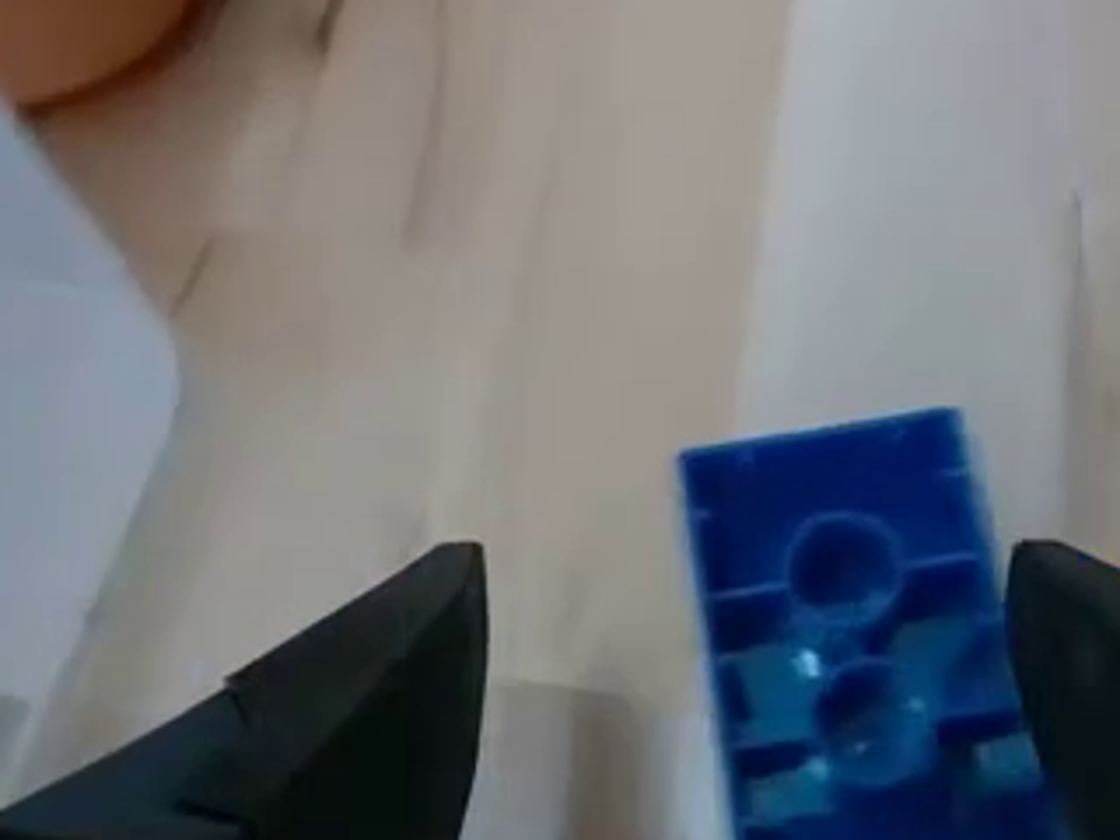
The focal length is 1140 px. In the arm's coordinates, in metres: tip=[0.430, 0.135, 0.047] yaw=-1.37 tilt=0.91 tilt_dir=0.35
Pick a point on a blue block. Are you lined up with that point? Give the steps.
Blue block: pixel (883, 775)
Spot straight below the gripper: (758, 647)
Gap right in the image ≈ 0.012 m
Gap up in the image ≈ -0.014 m
Image right, in the arm's axes = (cos(yaw), sin(yaw)) = (cos(-1.37), sin(-1.37)) = (0.199, -0.980)
Image up, in the arm's axes = (-sin(yaw), cos(yaw)) = (0.980, 0.199)
Move = gap right × image right + gap up × image up = 0.012 × (0.199, -0.980) + (-0.014) × (0.980, 0.199) = (-0.011, -0.015) m
Goal = tip + move = (0.430, 0.135) + (-0.011, -0.015) = (0.419, 0.120) m
Length of the move = √((-0.011)² + (-0.015)²) = 0.019 m
Lined up (within 0.02 m)? 0.019 < 0.02, so yes
